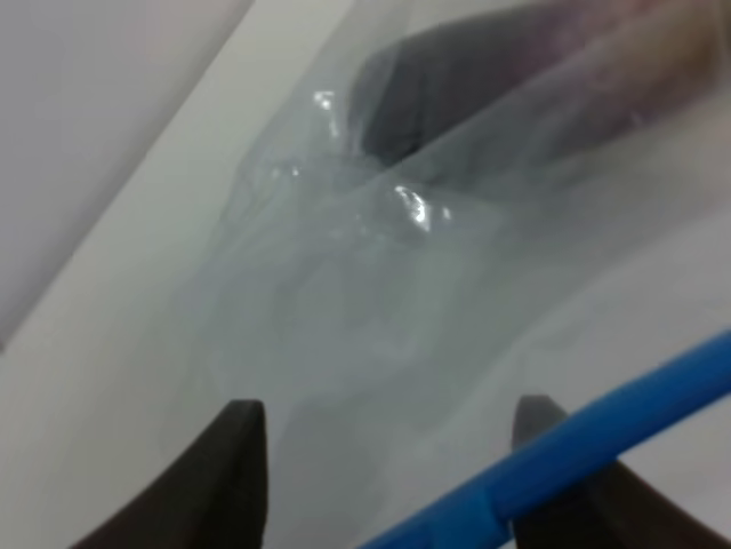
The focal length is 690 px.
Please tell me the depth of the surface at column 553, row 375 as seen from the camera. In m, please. 0.193m
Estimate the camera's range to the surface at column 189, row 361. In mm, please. 261mm
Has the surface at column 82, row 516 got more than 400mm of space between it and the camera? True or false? false
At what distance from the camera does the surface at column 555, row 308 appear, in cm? 20.2cm
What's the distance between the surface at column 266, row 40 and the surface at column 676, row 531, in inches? 10.6in
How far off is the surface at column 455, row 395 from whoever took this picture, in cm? 20.6cm
